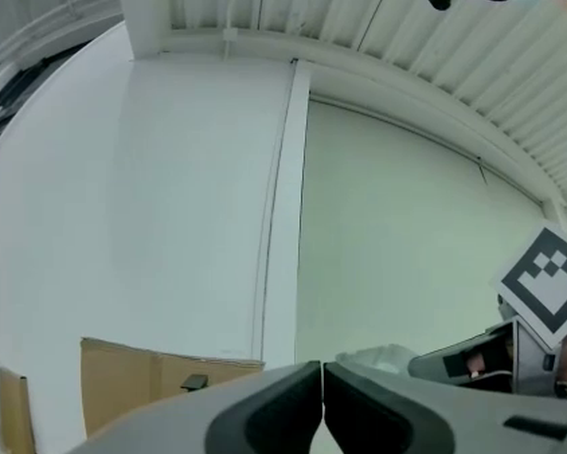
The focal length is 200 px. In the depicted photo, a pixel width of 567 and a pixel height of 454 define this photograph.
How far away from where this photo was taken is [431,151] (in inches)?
55.16

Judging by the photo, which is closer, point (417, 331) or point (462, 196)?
point (417, 331)

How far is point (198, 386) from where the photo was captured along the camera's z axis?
1.135ft

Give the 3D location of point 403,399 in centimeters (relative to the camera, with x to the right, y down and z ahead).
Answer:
(4.1, 6.0, 4.7)

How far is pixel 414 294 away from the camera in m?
0.86

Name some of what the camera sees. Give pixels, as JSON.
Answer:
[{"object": "dish", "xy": [380, 357]}]

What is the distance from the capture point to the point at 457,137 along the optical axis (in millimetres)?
1418

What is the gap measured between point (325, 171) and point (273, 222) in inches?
22.90

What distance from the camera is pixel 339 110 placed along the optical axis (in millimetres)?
1410

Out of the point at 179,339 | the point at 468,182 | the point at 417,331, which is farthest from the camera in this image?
the point at 468,182

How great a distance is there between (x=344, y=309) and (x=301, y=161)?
0.66 metres

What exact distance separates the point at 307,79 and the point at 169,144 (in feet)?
3.01

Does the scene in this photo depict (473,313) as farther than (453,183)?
No

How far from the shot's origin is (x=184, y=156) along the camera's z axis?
0.85 m

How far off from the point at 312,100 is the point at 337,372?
1.69m

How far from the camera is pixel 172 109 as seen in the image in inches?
38.83

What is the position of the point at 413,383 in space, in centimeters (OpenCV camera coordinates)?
(5.2, 6.4, 5.6)

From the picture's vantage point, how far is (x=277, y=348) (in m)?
0.52
